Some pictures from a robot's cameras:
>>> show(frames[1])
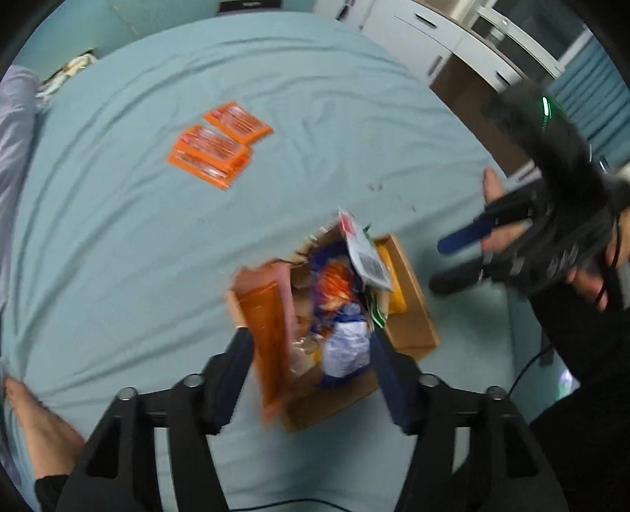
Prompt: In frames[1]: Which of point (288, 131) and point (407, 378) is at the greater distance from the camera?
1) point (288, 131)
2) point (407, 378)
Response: 1

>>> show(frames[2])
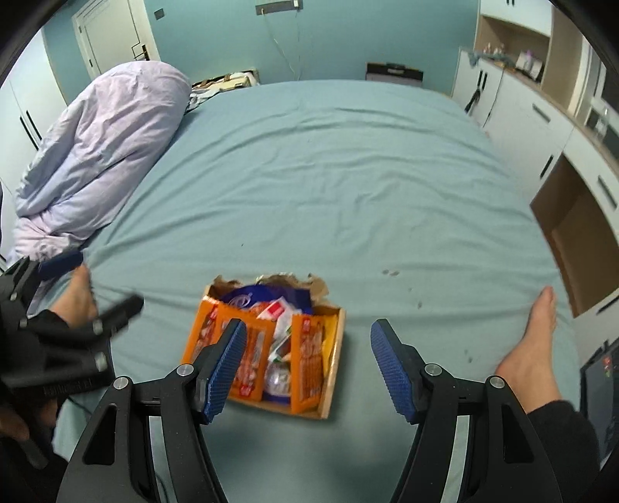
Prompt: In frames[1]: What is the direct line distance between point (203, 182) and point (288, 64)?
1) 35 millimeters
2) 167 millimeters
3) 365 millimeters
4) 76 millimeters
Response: 3

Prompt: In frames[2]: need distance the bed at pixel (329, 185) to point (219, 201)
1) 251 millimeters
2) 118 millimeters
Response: 1

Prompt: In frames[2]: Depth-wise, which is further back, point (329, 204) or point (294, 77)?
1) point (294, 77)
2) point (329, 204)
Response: 1

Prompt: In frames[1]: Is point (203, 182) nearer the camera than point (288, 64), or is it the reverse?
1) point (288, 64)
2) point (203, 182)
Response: 2

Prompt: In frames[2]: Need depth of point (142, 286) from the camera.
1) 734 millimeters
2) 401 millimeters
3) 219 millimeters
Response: 2

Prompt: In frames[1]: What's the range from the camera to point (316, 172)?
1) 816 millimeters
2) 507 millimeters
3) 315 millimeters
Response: 3

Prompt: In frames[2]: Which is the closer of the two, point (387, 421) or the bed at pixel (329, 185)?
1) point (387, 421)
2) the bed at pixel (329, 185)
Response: 1

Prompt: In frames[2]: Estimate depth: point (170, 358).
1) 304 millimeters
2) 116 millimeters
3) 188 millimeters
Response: 1

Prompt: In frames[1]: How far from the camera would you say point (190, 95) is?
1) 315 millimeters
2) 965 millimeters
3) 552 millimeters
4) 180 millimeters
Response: 1

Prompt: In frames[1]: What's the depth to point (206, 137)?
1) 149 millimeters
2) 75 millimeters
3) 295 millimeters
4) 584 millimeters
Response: 3

